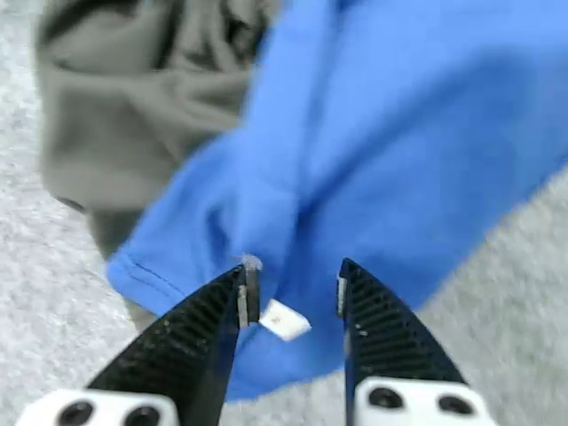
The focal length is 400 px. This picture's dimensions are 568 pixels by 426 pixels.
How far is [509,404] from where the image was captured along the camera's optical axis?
191 millimetres

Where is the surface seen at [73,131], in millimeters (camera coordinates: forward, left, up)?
(176, 87, 33)

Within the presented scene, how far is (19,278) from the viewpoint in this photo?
7.19 inches

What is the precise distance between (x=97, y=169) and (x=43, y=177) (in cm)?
2.4

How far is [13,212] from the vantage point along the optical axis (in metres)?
0.18

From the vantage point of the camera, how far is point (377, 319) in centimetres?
10.0

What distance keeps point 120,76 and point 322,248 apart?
0.12m

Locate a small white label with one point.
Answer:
[284,321]

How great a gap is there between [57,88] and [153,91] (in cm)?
4.2

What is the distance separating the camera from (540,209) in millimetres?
187

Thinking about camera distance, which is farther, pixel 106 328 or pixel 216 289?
pixel 106 328

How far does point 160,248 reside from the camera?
0.540ft

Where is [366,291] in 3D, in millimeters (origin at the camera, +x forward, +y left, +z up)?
(112, -26, -23)

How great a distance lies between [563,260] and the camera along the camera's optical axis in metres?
0.18

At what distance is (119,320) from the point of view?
18.5cm

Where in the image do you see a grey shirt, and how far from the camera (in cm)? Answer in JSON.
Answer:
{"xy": [134, 98], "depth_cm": 17.4}
